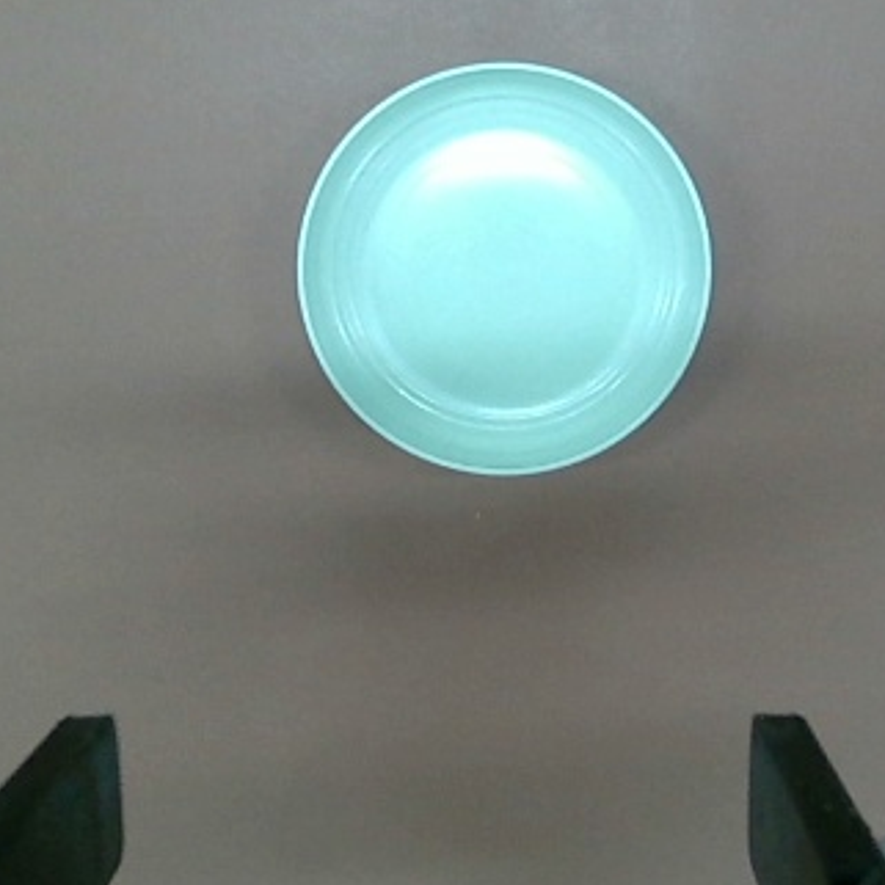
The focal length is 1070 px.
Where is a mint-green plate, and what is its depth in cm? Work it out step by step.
Position in the image: (505, 241)
Endpoints: (299, 268), (709, 268)
Apparent size = 709 - 299 = 410 px
Actual size: about 19.6 cm
Distance = focal length * actual size / apparent size = 1070 * 19.6 / 410 = 51.2 cm
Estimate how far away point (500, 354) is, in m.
0.535
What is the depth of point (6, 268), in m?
0.532
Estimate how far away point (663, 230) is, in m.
0.519
